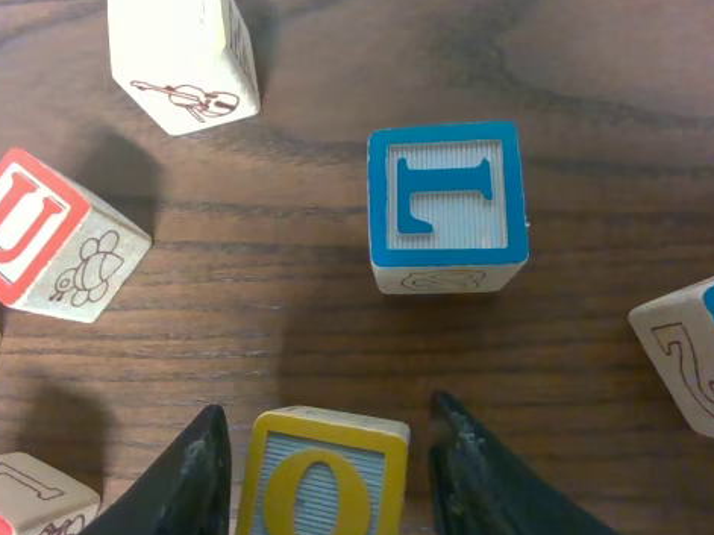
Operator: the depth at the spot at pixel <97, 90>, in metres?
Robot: ~0.152m
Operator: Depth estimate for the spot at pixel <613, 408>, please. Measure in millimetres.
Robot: ~116mm
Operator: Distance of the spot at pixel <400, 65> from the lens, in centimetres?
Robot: ~14.2cm
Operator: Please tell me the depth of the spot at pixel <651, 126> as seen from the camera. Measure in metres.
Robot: ~0.131m
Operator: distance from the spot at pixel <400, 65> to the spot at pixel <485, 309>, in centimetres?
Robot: ~7.3cm
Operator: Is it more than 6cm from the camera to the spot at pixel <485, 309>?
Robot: yes
